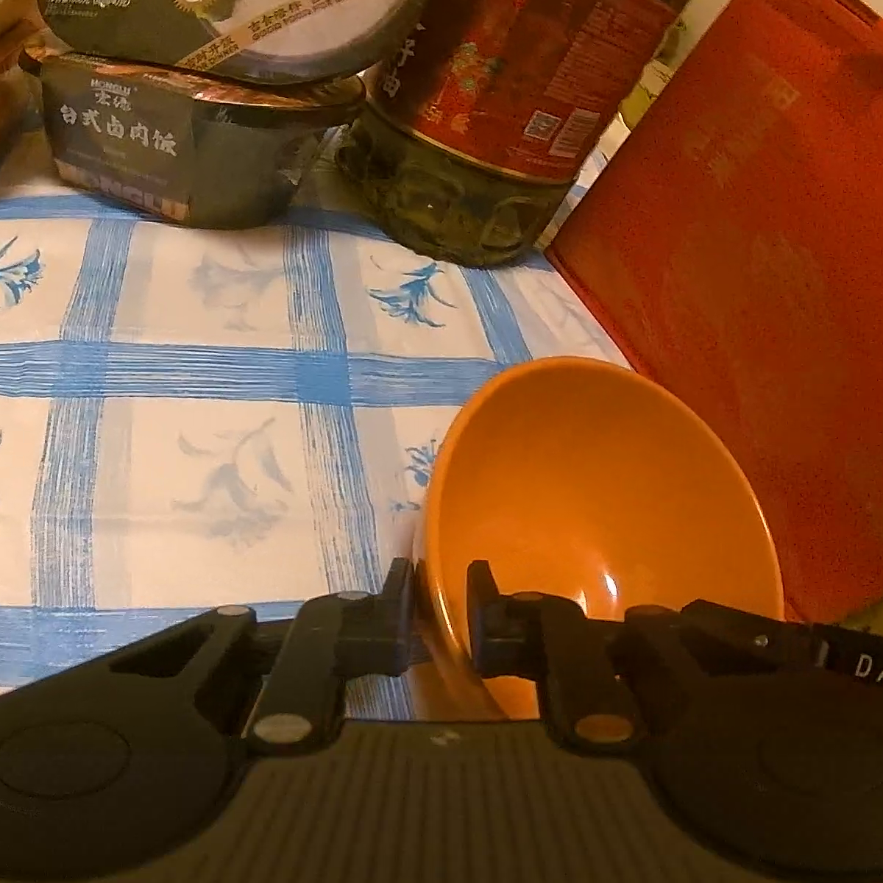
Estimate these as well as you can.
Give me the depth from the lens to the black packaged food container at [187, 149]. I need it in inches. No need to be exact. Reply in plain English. The camera is separated from the black packaged food container at [187, 149] by 8 inches.
